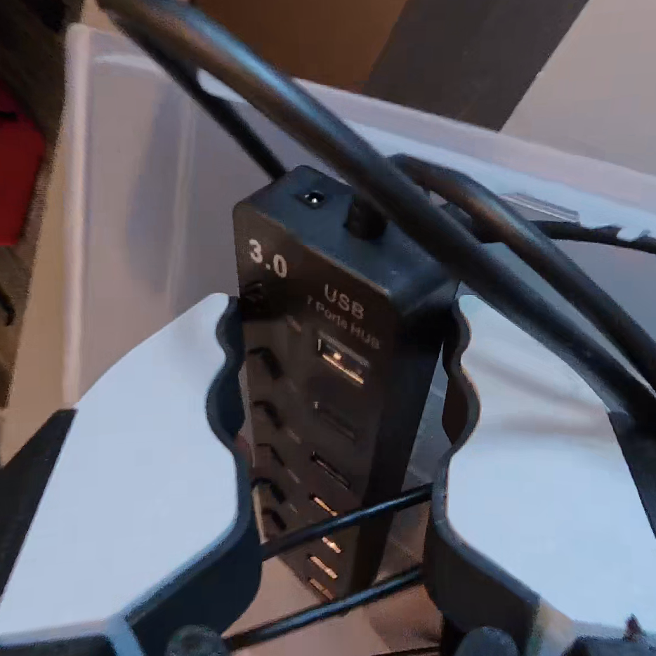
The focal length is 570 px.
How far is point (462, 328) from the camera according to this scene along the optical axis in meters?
0.11

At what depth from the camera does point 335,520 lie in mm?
144

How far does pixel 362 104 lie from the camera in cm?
14.1

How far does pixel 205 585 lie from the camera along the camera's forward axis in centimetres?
6.9

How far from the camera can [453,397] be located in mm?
101

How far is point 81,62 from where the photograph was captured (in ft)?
0.35

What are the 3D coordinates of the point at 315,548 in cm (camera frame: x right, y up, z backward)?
(-0.3, -7.1, -18.0)

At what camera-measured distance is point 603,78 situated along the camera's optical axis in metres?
0.15

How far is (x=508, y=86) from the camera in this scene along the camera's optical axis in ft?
0.53

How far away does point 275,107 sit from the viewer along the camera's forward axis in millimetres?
69
